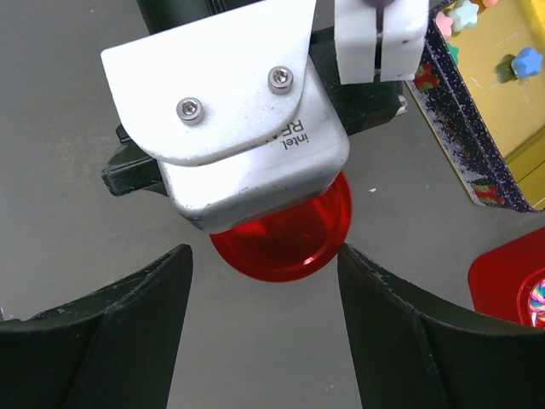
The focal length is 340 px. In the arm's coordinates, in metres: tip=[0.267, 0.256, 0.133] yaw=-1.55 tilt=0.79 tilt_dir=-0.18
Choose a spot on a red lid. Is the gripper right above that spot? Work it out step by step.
Red lid: at (284, 246)
Where the gripper would land: (264, 252)
Gap right in the picture ≈ 0.008 m
Gap up in the picture ≈ 0.003 m
Picture right, in the arm's axes = (cos(yaw), sin(yaw)) = (cos(-1.55), sin(-1.55)) = (0.021, -1.000)
Picture up, in the arm's axes = (-sin(yaw), cos(yaw)) = (1.000, 0.021)
Move = gap right × picture right + gap up × picture up = 0.008 × (0.021, -1.000) + 0.003 × (1.000, 0.021) = (0.003, -0.008) m
Goal = tip + move = (0.267, 0.256) + (0.003, -0.008) = (0.270, 0.248) m
Distance to move = √(0.003² + (-0.008)²) = 0.009 m
Lined up (within 0.02 m)? 0.009 < 0.02, so yes
